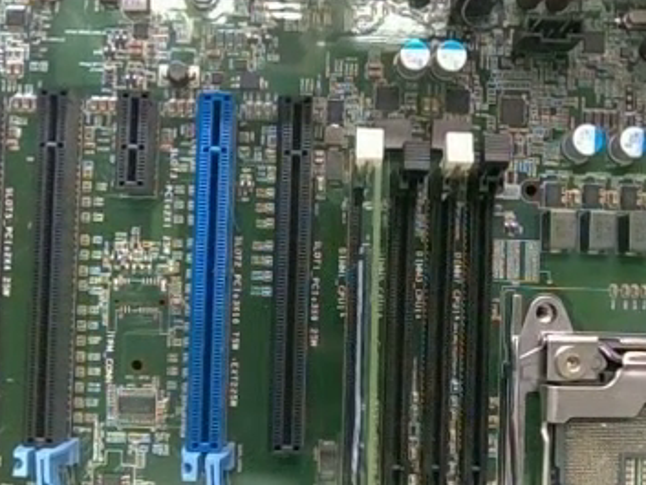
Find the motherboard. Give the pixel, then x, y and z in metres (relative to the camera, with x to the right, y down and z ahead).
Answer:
(107,50), at (-0.058, -0.051, 0.195)

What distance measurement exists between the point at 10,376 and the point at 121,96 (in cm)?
7.9

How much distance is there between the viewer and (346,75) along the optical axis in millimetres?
196

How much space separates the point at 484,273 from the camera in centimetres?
18.9

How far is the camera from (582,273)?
0.631 feet

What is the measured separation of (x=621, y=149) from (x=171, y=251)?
4.77 inches

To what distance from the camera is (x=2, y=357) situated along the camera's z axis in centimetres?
18.7

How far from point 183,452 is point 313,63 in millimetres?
107

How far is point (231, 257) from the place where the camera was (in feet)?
0.622

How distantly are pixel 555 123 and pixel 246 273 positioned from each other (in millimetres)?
93

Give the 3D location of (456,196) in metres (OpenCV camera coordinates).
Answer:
(0.035, -0.012, 0.188)

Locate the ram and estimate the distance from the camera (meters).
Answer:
(365,379), 0.186 meters

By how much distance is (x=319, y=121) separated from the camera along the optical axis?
0.195 meters

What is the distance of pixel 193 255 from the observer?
0.185m

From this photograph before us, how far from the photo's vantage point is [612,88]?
0.646 ft

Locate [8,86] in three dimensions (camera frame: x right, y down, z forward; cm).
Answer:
(-8.4, -4.1, 19.4)
